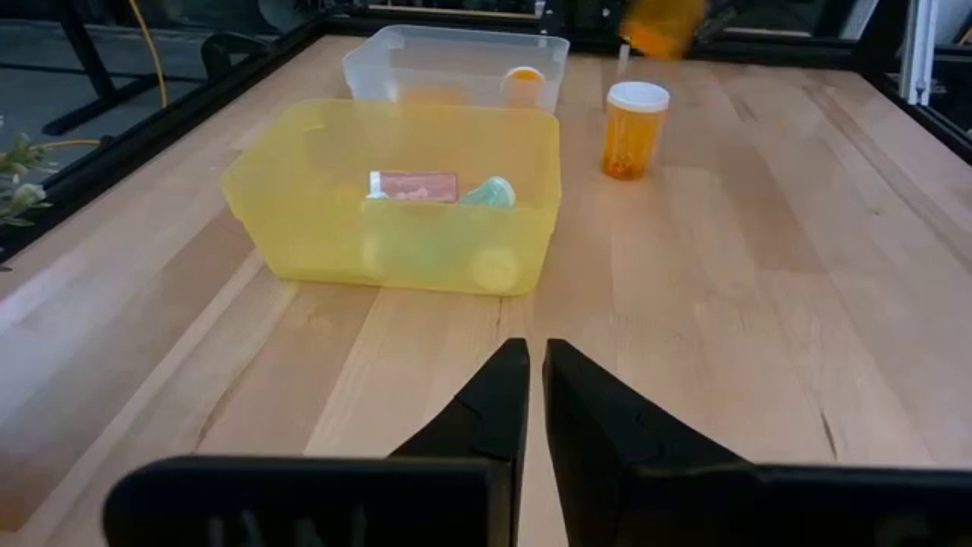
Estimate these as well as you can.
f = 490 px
Relative to the hand, does the yellow bin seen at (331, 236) fall on the left or right?
=> Left.
how far in front of the tool tip is the yellow bin, along the approach
Give it in inches. Round it.
=> 7 inches.
